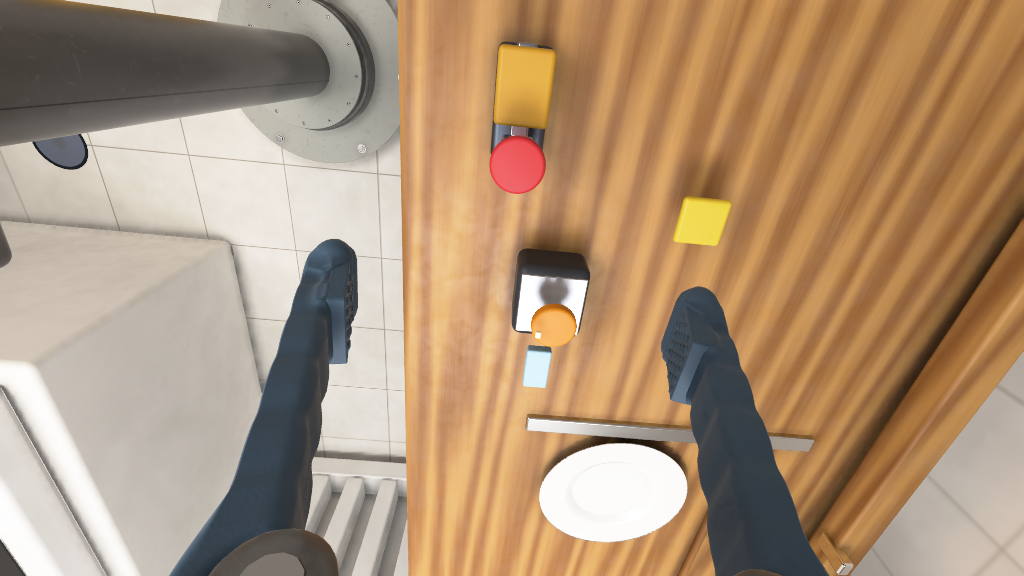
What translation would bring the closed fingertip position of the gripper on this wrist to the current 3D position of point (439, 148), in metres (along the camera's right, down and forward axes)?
(-0.088, -0.170, 0.339)

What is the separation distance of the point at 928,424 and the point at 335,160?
1.478 meters

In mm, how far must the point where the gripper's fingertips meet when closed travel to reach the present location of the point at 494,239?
398

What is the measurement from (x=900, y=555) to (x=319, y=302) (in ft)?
3.635

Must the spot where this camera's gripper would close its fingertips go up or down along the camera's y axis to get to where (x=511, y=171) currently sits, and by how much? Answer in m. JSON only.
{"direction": "up", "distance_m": 0.111}

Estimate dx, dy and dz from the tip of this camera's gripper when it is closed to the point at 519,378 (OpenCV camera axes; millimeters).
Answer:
(10, 136, 496)

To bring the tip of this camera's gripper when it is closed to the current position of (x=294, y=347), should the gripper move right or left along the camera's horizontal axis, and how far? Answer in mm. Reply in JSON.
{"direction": "left", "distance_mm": 58}

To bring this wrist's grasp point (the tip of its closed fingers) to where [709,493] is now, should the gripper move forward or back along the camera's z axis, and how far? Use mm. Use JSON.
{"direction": "back", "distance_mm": 67}

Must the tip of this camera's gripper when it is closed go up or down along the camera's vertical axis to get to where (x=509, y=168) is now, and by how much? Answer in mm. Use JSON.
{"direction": "up", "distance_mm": 113}

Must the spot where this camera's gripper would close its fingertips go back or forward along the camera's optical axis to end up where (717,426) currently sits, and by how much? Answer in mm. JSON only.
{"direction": "back", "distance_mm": 64}

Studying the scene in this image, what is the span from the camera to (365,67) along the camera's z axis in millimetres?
1177

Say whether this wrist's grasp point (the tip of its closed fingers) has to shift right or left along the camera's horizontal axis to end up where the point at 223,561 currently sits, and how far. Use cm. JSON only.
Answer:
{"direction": "left", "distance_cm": 4.3}

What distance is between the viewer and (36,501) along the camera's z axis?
0.984 meters

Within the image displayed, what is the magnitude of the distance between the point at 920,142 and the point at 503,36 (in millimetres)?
501

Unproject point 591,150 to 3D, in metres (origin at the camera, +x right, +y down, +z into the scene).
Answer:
(0.094, -0.163, 0.516)

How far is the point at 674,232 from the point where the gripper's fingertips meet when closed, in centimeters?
38.7

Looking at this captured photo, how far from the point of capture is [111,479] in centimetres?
110.9

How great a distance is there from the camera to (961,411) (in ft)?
1.994

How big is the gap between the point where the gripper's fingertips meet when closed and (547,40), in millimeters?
395

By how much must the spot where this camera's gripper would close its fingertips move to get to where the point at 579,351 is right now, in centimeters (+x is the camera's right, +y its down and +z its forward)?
(9.9, 9.1, 47.2)
